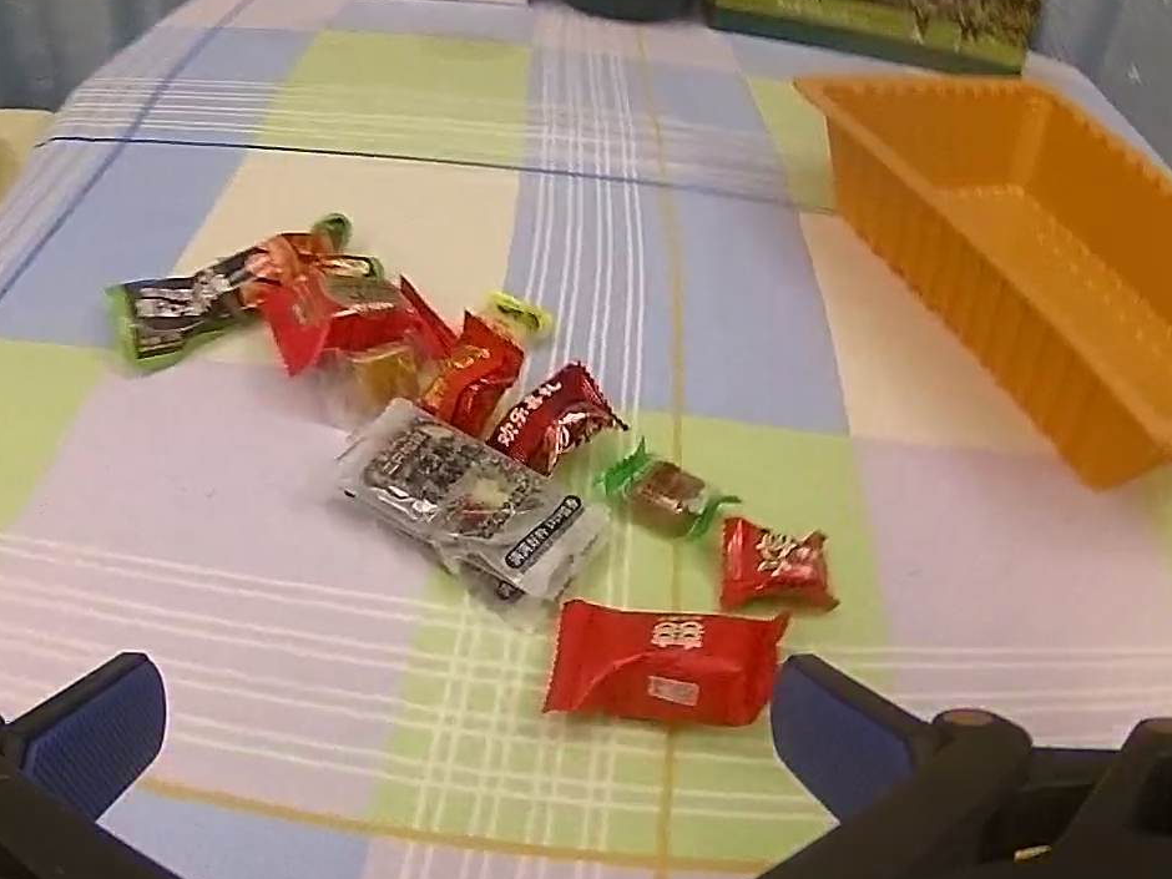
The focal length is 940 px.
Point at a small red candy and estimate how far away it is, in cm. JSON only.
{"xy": [621, 662], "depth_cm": 24.2}
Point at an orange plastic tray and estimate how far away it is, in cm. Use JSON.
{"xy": [1100, 291], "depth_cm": 43.1}
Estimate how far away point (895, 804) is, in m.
0.07
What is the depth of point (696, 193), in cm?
46.9
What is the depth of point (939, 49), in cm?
63.3
